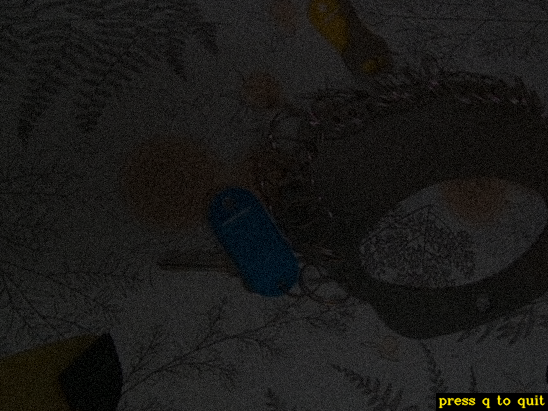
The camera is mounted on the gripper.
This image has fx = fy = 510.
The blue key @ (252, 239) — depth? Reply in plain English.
Somewhere near 209 millimeters.
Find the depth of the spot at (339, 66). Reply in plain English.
239 millimeters or so.
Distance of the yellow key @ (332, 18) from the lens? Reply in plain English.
Maybe 241 millimeters.
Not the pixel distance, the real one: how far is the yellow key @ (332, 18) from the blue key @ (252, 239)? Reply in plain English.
About 117 millimeters, straight-line.
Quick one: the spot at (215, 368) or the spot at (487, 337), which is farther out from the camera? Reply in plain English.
the spot at (487, 337)
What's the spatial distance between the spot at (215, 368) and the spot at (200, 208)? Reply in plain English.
About 63 millimeters, straight-line.
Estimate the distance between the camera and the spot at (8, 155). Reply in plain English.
Somewhere near 197 millimeters.
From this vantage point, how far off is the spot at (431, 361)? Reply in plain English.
225 millimeters or so.
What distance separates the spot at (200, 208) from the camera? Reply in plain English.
Close to 211 millimeters.
